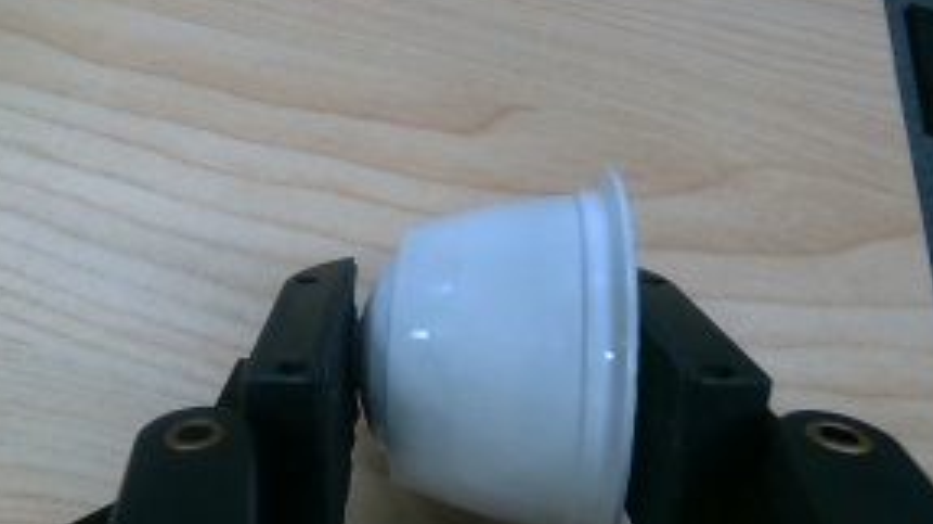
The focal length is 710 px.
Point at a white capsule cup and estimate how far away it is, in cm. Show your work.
Location: (502, 310)
Edges: (499, 206), (499, 515)
Span in the image = 515 − 206 = 309 px
True span ≈ 3.8 cm
Distance from the camera = focal length × true span ÷ span in the image = 710 × 3.8 ÷ 309 = 8.7 cm
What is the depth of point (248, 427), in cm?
7.1
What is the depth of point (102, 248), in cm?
13.3
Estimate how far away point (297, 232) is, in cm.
13.8
